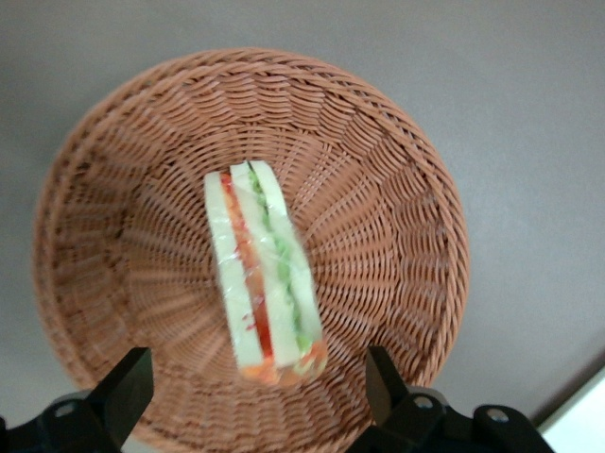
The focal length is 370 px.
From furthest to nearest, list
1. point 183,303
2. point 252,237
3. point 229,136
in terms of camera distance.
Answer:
point 183,303 → point 229,136 → point 252,237

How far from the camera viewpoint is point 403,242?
279 millimetres

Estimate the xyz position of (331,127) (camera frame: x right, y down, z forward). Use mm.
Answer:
(18, -72, 254)

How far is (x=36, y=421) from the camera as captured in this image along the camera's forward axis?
0.098m

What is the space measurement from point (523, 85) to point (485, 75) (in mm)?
30

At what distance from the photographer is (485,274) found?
0.978 feet

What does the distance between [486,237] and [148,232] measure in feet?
0.868

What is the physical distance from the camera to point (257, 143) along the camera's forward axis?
266 millimetres

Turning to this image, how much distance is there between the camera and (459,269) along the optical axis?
0.244 meters

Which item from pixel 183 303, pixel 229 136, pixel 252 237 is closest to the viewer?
pixel 252 237

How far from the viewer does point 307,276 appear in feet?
0.656

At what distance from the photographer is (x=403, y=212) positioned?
267mm

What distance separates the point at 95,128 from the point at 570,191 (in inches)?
13.55

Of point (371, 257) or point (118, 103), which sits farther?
point (371, 257)

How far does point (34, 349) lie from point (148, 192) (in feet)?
0.583

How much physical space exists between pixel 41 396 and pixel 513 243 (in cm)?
42.2

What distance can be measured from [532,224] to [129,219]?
1.034 feet

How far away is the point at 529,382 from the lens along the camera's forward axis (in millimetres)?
317

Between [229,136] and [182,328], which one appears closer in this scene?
[229,136]

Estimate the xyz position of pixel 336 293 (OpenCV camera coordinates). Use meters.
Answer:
(0.024, 0.049, 0.285)

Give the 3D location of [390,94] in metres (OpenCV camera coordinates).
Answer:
(0.064, -0.102, 0.272)

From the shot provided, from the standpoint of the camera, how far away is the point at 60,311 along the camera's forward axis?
248 millimetres

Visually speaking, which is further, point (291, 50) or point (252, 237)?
point (291, 50)
